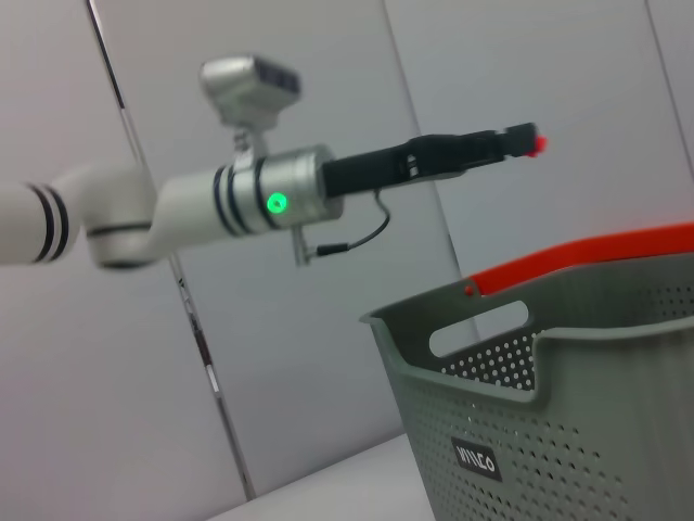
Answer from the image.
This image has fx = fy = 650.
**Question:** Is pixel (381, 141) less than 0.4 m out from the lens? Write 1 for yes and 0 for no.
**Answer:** 0

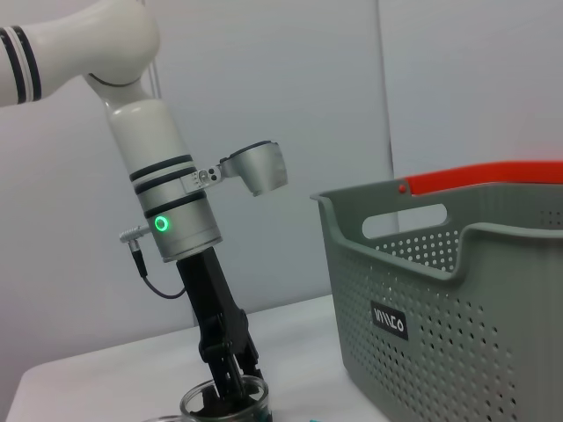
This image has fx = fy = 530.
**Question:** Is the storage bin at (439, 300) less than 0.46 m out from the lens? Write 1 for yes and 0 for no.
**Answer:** 1

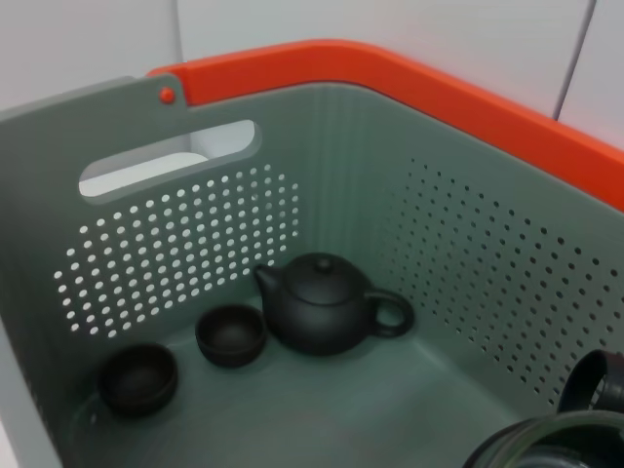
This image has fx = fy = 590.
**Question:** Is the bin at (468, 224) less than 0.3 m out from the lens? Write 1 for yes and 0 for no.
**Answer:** 0

